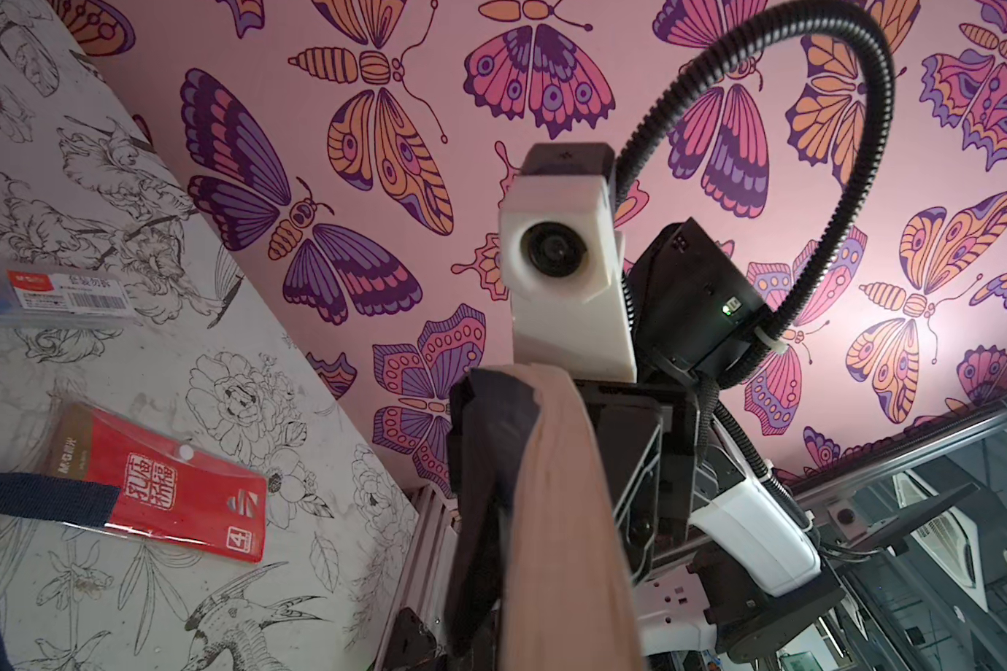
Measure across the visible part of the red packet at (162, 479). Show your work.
Physical size ≈ 7.3 cm
Opposite edges: (140, 535), (178, 443)
Size in pixels = √((178 - 140)² + (535 - 443)²) = 100 px
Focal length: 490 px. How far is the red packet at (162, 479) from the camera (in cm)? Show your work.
Distance from the camera = focal length · physical size / size in pixels = 490 · 7.3 / 100 = 35.8 cm
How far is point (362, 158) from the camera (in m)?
0.584
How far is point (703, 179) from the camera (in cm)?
61.5
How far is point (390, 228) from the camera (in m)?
0.617
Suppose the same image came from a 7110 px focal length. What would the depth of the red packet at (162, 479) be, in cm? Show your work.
Distance from the camera = focal length · physical size / size in pixels = 7110 · 7.3 / 100 = 519.0 cm
